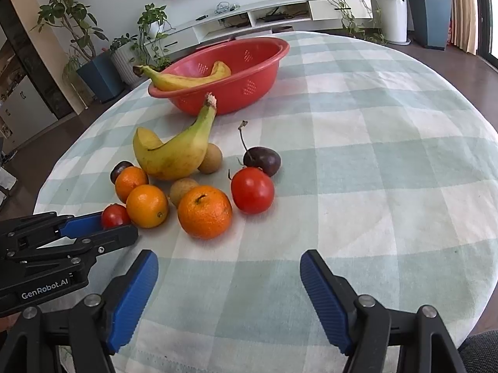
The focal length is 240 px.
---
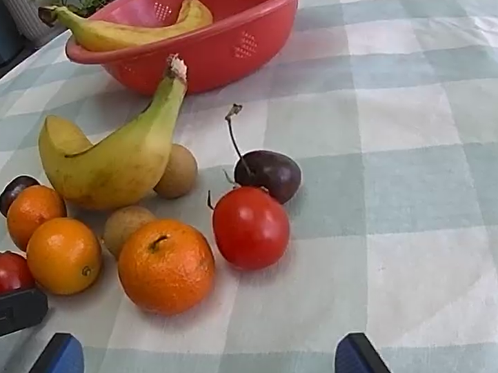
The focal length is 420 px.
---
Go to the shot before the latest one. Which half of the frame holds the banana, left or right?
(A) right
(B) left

(B)

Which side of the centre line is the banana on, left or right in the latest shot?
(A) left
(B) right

(A)

